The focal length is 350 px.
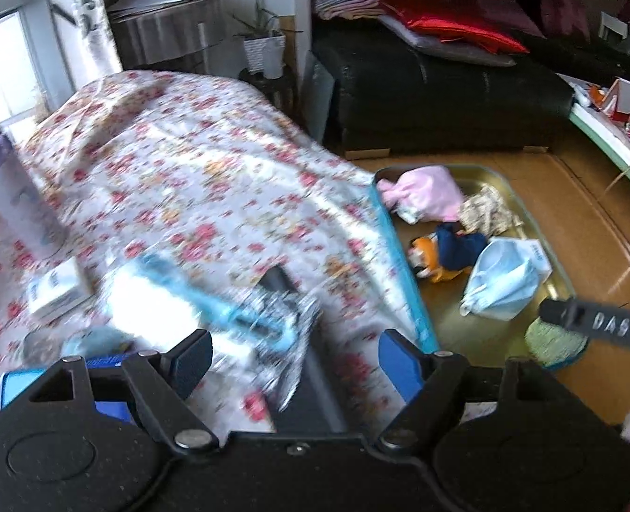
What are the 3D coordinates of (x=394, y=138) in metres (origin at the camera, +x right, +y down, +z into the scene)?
(0.252, -0.366, 1.037)

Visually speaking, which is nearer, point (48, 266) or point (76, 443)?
point (76, 443)

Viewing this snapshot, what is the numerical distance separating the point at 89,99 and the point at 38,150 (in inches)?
6.34

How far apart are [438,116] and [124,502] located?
44.09 inches

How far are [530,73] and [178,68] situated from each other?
1123 mm

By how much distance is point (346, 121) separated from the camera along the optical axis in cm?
95.3

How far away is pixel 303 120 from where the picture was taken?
3.747 feet

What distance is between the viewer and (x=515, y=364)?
0.279 ft

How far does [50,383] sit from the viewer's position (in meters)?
0.067

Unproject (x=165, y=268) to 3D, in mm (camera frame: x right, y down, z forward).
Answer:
(-131, 11, 288)

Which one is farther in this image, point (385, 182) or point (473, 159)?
point (473, 159)

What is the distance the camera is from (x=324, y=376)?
0.212 meters

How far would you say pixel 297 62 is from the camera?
1.066 meters

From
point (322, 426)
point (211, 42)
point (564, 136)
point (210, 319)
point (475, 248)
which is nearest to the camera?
point (322, 426)

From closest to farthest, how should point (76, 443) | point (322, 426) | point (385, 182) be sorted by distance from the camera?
point (76, 443) → point (322, 426) → point (385, 182)

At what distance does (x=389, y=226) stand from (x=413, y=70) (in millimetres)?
734

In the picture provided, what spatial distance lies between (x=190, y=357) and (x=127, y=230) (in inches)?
12.72

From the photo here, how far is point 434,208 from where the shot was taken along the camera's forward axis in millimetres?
380

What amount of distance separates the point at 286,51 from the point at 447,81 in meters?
0.537

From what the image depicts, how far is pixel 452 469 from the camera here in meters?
0.048

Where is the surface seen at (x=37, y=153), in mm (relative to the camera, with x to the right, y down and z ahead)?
(-486, -182, 453)

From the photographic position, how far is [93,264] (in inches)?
13.33

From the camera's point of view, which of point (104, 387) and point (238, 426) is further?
point (238, 426)
